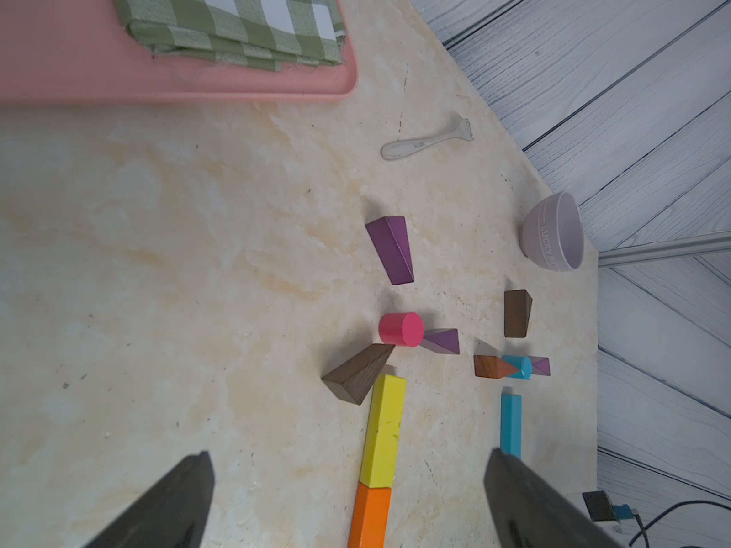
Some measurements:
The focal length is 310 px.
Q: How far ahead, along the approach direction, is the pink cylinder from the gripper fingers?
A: 0.167 m
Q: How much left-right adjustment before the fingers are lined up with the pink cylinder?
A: 0.054 m right
